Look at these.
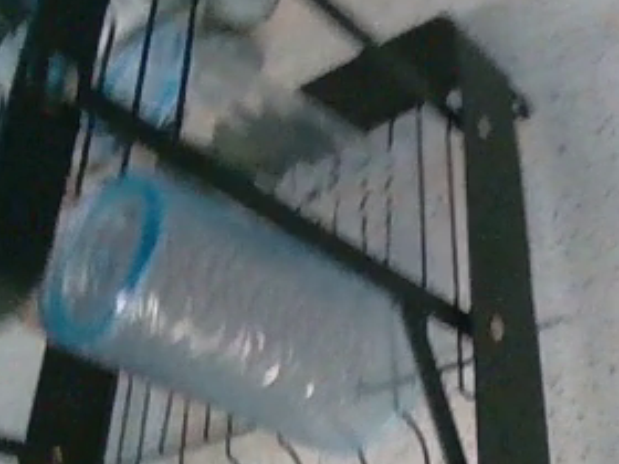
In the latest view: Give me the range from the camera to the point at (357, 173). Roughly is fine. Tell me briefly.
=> 493 millimetres from the camera.
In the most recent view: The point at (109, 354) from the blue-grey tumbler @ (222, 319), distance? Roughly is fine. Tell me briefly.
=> Somewhere around 40 millimetres.
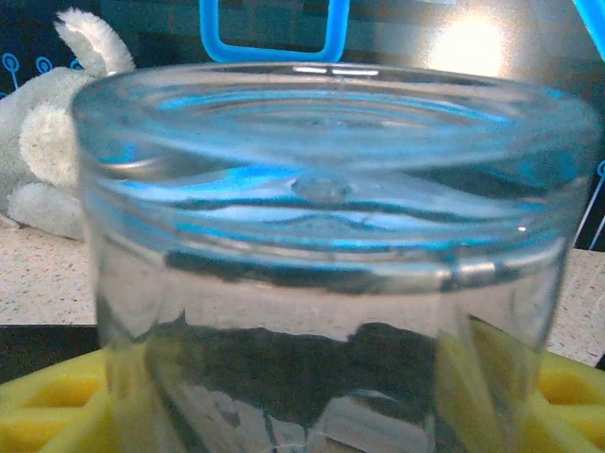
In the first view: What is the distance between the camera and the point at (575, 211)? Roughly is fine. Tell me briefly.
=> Maybe 382 millimetres.
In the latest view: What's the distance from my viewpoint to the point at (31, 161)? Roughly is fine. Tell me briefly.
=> Roughly 274 millimetres from the viewpoint.
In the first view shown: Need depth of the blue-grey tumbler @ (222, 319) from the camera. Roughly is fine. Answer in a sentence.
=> I'd say 319 millimetres.
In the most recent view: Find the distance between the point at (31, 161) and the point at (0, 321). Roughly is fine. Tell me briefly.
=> Somewhere around 120 millimetres.
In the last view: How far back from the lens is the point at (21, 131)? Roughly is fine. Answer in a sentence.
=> The camera is 272 millimetres from the point at (21, 131).
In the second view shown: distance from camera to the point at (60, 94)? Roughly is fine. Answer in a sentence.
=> The point at (60, 94) sits about 272 millimetres away.
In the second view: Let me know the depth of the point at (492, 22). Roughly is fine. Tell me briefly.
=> Looks like 306 millimetres.
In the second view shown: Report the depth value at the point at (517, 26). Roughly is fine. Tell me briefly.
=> Depth: 305 millimetres.
